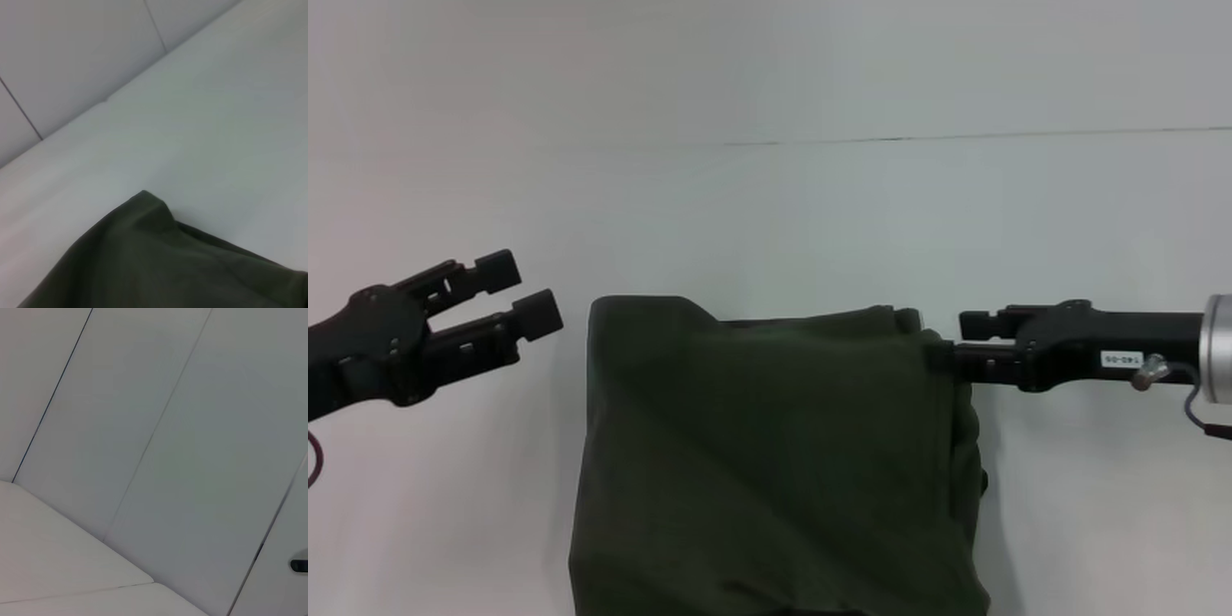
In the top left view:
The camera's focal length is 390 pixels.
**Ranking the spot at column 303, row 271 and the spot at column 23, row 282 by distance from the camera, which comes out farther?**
Probably the spot at column 23, row 282.

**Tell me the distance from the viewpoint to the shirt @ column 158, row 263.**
About 35.7 centimeters.

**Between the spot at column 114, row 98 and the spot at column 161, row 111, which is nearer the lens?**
That's the spot at column 161, row 111.

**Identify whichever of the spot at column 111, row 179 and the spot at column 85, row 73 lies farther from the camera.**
The spot at column 85, row 73 is farther.

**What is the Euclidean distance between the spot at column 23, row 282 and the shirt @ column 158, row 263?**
Best guess: 17.3 centimeters.

